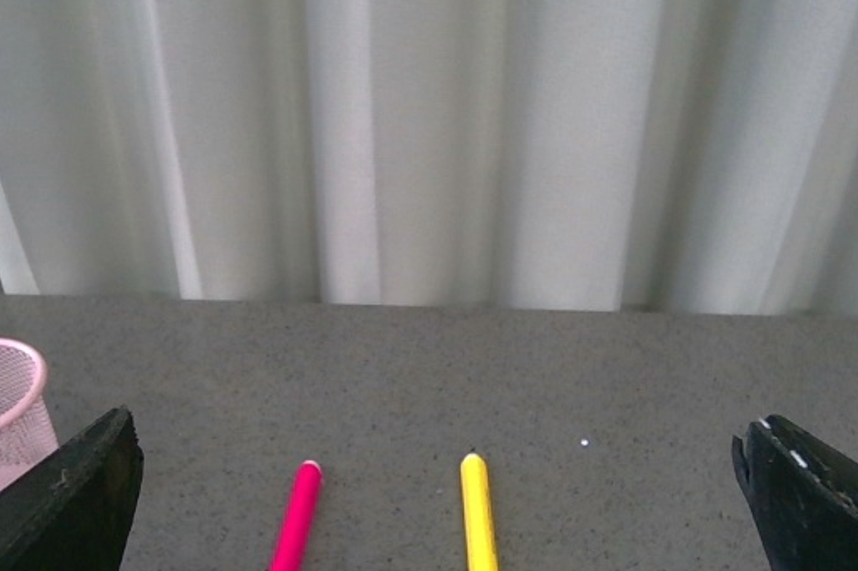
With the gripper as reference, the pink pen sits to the left.
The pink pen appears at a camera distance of four hundred two millimetres.
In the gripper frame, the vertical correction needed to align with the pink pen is two hundred sixty-two millimetres down.
